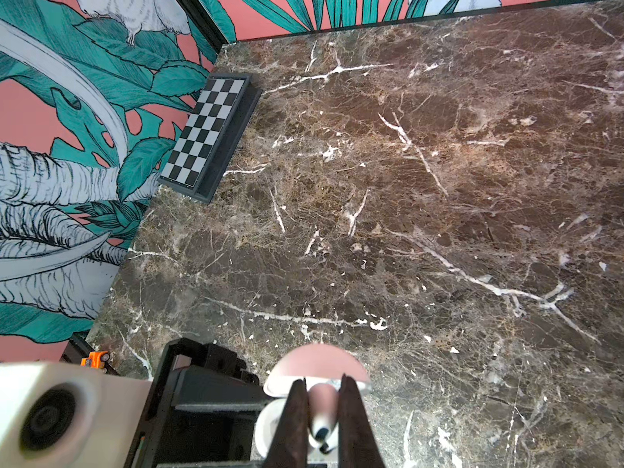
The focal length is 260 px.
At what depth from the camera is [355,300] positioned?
0.344 m

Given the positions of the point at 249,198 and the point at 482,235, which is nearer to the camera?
the point at 482,235

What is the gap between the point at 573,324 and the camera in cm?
24.7

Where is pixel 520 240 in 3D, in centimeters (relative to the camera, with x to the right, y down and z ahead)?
(23.5, 0.7, 28.7)

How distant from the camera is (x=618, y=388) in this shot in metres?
0.222

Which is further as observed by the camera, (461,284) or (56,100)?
(56,100)

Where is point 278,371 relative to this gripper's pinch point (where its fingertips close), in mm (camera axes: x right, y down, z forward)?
(-16, 1, 18)

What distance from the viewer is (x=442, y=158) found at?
353 millimetres

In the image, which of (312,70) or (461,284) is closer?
(461,284)

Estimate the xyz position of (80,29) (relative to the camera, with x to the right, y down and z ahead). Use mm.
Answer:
(-412, -341, 493)

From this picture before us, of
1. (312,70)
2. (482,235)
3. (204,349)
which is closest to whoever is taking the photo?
(204,349)

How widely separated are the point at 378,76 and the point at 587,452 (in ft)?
1.638

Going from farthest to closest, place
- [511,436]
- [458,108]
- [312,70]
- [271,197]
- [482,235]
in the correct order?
[312,70], [271,197], [458,108], [482,235], [511,436]

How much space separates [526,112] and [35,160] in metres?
0.765

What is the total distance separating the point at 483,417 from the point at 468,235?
18.1 cm

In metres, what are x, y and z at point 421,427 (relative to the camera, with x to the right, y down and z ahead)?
(0.118, 0.196, 0.273)

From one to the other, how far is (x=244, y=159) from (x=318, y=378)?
47.1 centimetres

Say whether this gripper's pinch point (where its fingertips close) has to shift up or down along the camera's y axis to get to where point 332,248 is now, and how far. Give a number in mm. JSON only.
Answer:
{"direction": "up", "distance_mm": 32}

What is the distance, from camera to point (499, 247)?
294 millimetres

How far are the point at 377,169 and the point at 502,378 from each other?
0.281m

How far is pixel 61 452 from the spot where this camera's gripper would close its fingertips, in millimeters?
96

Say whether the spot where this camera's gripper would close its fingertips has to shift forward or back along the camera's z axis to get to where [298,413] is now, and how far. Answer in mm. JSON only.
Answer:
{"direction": "back", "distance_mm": 21}

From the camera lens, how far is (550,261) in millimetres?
270

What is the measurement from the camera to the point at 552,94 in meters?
0.320

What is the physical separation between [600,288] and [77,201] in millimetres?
807

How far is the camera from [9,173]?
0.452 meters

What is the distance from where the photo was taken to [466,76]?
0.375m
